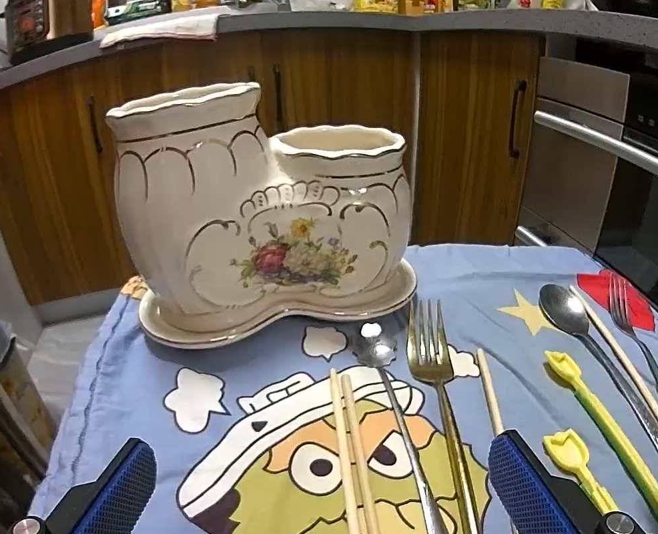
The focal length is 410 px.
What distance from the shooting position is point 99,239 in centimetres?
101.6

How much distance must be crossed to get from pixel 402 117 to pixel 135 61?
28.02 inches

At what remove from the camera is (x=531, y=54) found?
0.60 meters

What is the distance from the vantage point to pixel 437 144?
100.5cm

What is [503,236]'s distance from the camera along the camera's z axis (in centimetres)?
78.9

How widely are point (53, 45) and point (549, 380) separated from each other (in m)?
1.25

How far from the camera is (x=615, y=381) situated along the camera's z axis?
0.21 meters

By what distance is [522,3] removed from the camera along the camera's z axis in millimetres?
1031

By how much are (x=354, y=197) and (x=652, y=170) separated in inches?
16.57

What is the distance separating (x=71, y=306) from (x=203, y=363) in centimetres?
111.8

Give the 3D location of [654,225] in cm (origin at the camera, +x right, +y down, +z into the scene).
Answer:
(43.6, -7.4, 42.6)

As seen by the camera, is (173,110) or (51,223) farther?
(51,223)

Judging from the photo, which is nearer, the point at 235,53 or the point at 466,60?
the point at 466,60

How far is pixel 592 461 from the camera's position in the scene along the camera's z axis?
165 mm

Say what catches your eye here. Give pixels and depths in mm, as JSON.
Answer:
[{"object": "small silver spoon", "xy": [409, 452], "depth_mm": 182}, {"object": "gold fork", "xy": [458, 459], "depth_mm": 176}, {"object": "white two-pot ceramic utensil holder", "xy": [255, 205], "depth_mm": 205}]

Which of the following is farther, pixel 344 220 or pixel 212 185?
pixel 344 220

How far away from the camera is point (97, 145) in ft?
2.94

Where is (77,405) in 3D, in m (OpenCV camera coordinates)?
(-0.146, 0.075, 0.196)
